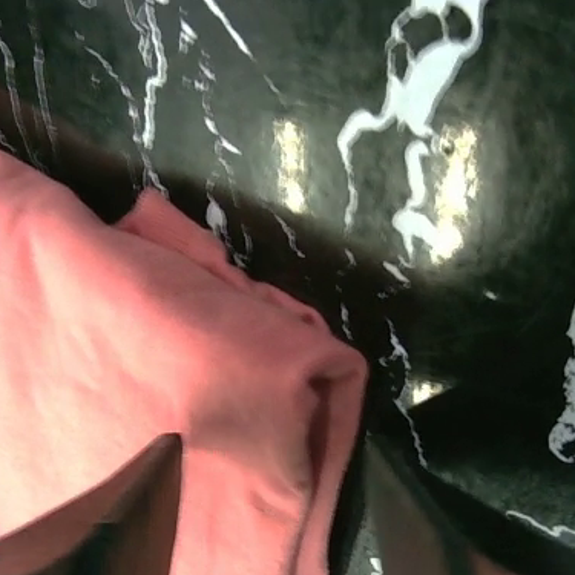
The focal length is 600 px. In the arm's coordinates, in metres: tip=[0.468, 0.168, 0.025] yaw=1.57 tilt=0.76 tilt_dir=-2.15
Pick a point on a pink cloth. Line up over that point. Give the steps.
Pink cloth: pixel (51, 338)
Where the gripper would land: (273, 446)
Gap right in the image ≈ -0.069 m
Gap up in the image ≈ 0.016 m
Image right, in the arm's axes = (cos(yaw), sin(yaw)) = (cos(1.57), sin(1.57)) = (0.001, 1.000)
Image up, in the arm's axes = (-sin(yaw), cos(yaw)) = (-1.000, 0.001)
Move = gap right × image right + gap up × image up = -0.069 × (0.001, 1.000) + 0.016 × (-1.000, 0.001) = (-0.016, -0.069) m
Target = tip + move = (0.468, 0.168) + (-0.016, -0.069) = (0.452, 0.099) m
Length of the move = √((-0.016)² + (-0.069)²) = 0.071 m
Lined up before moving (within 0.02 m)? 0.071 ≥ 0.02, so no
